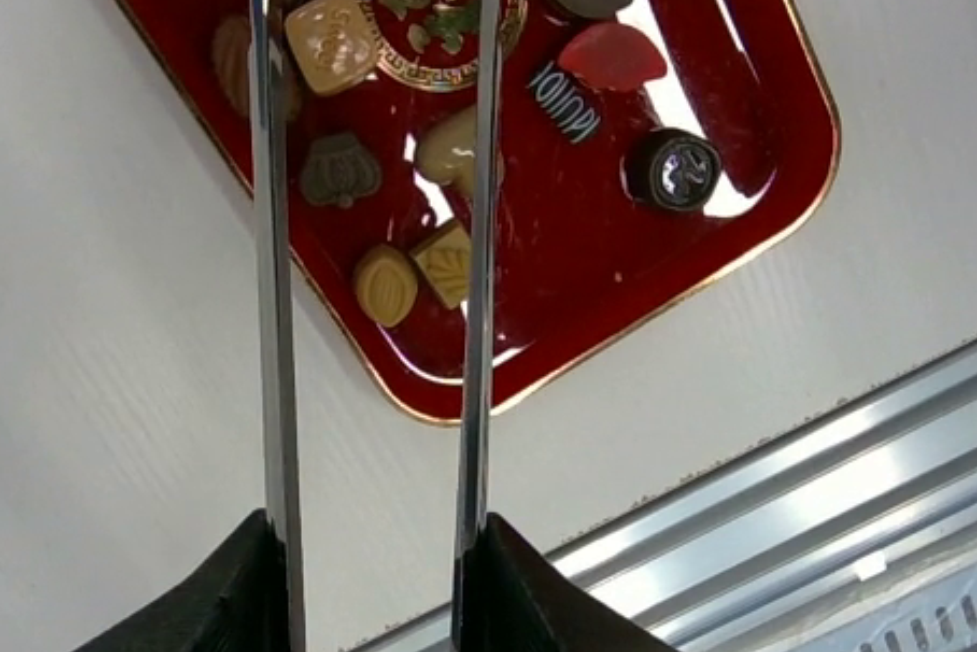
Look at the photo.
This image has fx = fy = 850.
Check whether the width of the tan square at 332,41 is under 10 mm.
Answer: no
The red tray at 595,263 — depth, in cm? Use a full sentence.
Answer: The estimated depth of the red tray at 595,263 from the camera is 28.9 cm.
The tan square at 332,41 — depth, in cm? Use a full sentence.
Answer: In this image, the depth of the tan square at 332,41 is roughly 24.9 cm.
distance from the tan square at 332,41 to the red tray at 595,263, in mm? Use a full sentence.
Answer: A string stretched from the tan square at 332,41 to the red tray at 595,263 would measure 112 mm.
